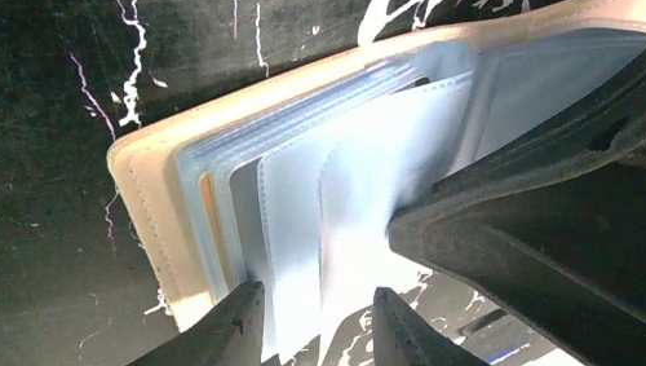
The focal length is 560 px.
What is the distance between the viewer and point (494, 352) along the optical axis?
37.8 centimetres

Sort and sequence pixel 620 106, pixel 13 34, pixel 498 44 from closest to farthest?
pixel 13 34 → pixel 620 106 → pixel 498 44

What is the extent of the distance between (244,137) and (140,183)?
24 mm

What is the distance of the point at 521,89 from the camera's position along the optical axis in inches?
5.80

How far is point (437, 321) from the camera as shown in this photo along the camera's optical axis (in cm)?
27.7

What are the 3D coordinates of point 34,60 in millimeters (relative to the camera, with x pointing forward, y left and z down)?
(93, 47, -20)

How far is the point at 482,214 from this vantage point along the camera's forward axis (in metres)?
0.144

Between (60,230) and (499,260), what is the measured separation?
10.8 cm

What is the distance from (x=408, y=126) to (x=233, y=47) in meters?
0.047

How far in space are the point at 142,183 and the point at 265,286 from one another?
50 millimetres

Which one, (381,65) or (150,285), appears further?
(150,285)

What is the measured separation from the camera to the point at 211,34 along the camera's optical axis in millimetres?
106

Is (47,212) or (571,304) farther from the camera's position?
(571,304)

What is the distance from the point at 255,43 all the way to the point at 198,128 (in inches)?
0.80

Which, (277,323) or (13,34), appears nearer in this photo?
(13,34)

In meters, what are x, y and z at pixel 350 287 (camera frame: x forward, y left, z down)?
(0.178, -0.009, 0.034)

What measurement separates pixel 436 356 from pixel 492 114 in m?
0.078

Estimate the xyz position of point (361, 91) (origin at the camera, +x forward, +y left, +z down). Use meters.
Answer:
(0.123, -0.008, -0.020)

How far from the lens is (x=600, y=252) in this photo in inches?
4.96

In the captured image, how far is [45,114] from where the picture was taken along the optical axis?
100 millimetres

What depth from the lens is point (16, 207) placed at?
0.110 metres

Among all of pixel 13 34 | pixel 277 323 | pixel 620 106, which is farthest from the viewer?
pixel 277 323

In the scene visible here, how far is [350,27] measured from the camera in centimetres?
12.1
